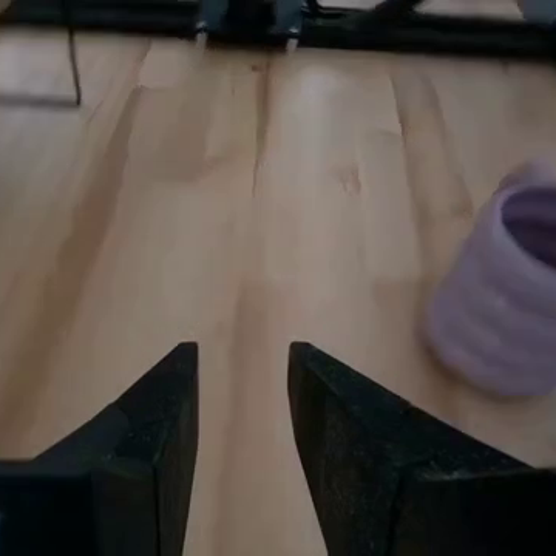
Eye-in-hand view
(1) How far laterally do the gripper fingers have to travel to be aligned with the ribbed mug @ (550, 286)?
Solution: 15 cm right
(2) By how much should the gripper move forward to bring its tips level with the ribbed mug @ (550, 286)?
Solution: 12 cm
